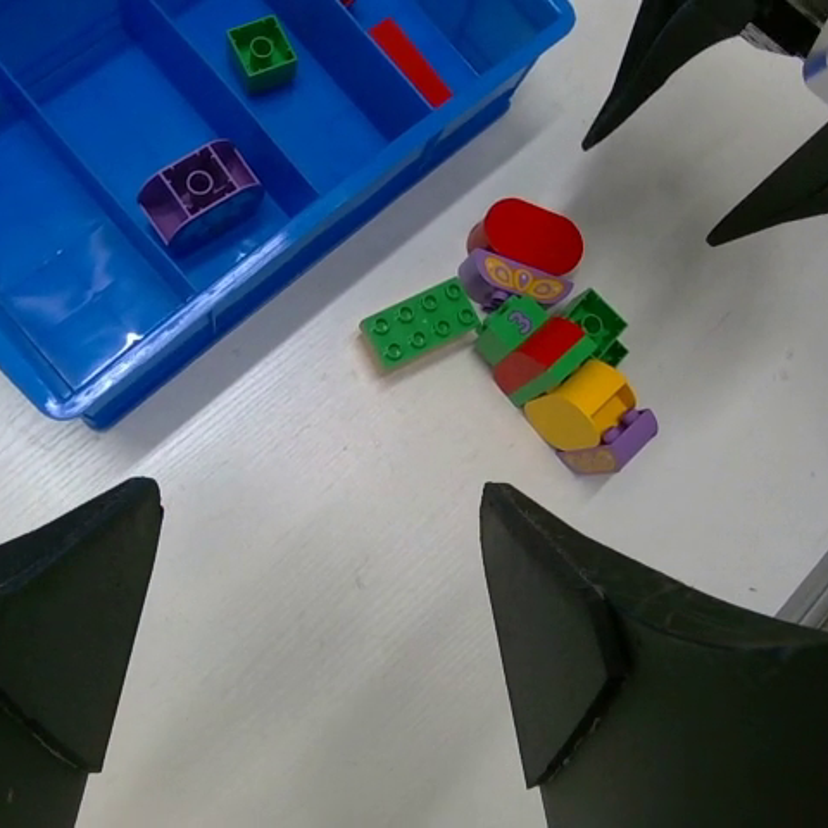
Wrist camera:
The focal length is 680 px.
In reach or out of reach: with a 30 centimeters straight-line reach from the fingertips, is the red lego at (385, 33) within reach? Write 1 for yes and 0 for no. 0
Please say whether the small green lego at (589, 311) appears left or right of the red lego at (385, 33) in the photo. right
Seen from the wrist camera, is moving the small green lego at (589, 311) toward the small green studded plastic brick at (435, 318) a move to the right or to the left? left
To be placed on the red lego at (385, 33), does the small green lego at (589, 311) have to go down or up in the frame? up
